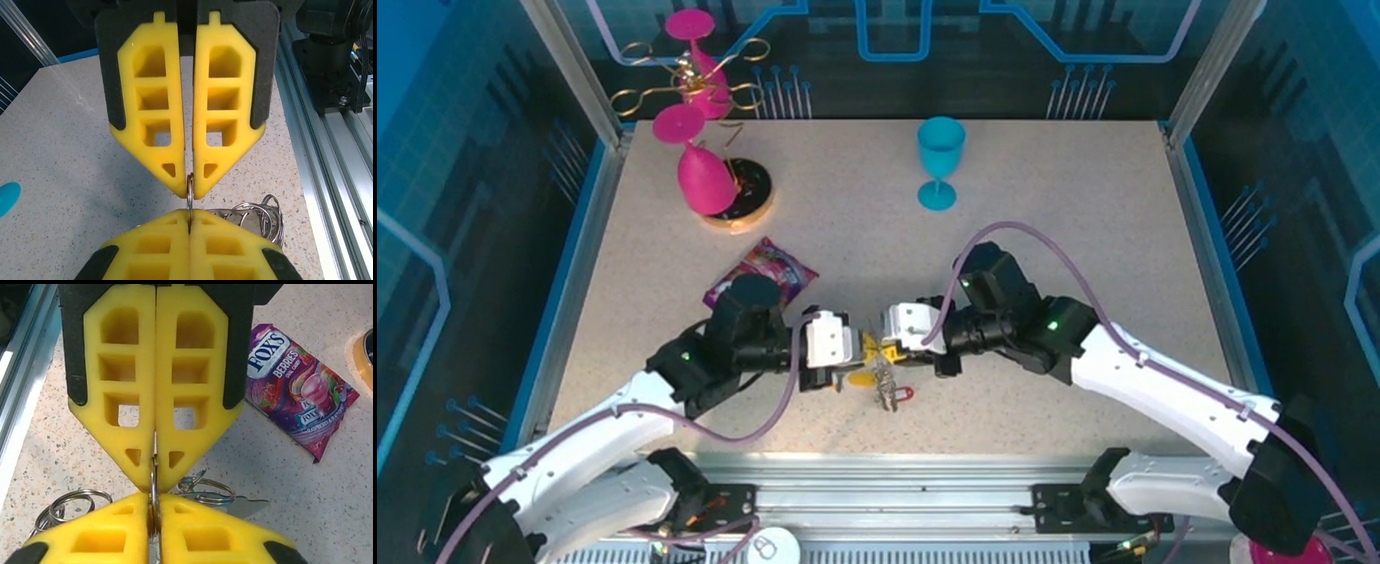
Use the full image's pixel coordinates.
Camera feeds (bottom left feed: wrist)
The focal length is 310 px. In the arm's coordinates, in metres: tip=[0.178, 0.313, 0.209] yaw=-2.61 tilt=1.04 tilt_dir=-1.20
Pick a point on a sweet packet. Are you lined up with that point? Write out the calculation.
Sweet packet: at (298, 388)
Spot straight below the gripper: (91, 558)
Error right in the picture ≈ 0.222 m
Error up in the picture ≈ 0.178 m
Picture right, in the arm's axes = (cos(yaw), sin(yaw)) = (cos(-2.61), sin(-2.61)) = (-0.862, -0.507)
Picture up, in the arm's axes = (-sin(yaw), cos(yaw)) = (0.507, -0.862)
Move = error right × picture right + error up × picture up = 0.222 × (-0.862, -0.507) + 0.178 × (0.507, -0.862) = (-0.101, -0.266) m
New position = tip + move = (0.178, 0.313) + (-0.101, -0.266) = (0.077, 0.047) m
Length of the move = √((-0.101)² + (-0.266)²) = 0.285 m
Lined up (within 0.02 m)? 0.285 ≥ 0.02, so no
